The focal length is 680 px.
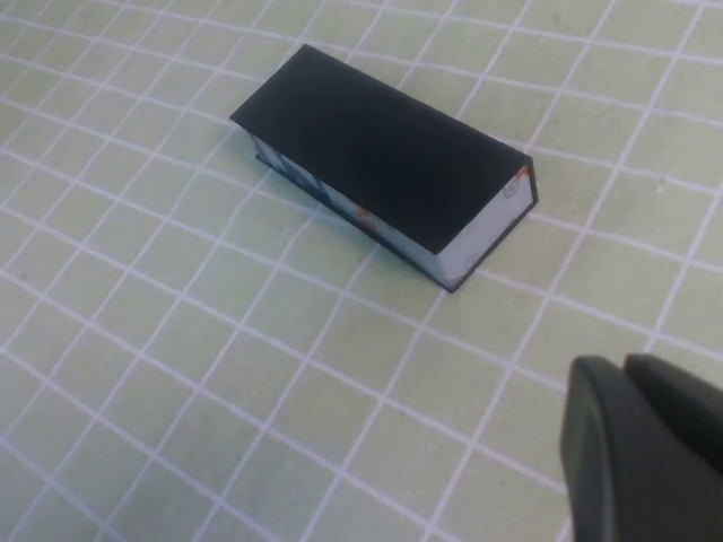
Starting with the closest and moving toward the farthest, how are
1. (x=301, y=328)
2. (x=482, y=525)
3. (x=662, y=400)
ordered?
(x=662, y=400) < (x=482, y=525) < (x=301, y=328)

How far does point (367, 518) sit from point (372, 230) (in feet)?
0.49

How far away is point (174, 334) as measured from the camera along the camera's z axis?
401 mm

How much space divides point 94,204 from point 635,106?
1.184 feet

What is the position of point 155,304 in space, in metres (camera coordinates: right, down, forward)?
(-0.124, 0.011, 0.420)

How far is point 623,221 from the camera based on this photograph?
0.35 metres

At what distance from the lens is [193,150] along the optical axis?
48.7 centimetres

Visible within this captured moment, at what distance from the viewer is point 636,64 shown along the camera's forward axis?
39.8 centimetres

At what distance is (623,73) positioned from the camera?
397 mm

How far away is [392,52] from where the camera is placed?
0.47 m

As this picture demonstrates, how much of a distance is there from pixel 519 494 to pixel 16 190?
43.9 cm

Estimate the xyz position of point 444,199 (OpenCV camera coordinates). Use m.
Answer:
(0.042, -0.043, 0.339)

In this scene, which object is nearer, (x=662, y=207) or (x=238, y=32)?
(x=662, y=207)

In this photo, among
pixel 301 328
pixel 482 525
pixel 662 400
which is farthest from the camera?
pixel 301 328

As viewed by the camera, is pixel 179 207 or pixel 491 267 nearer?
pixel 491 267

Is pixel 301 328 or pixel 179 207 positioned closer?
pixel 301 328

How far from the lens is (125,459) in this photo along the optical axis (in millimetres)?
366

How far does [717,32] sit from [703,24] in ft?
0.04

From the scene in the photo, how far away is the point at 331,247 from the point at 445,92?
12.9cm

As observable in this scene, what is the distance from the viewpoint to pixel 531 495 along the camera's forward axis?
293 mm

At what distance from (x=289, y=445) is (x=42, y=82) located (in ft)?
1.44

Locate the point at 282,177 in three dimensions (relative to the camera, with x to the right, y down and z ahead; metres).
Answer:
(-0.049, -0.069, 0.441)

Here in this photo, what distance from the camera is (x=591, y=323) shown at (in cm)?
32.5
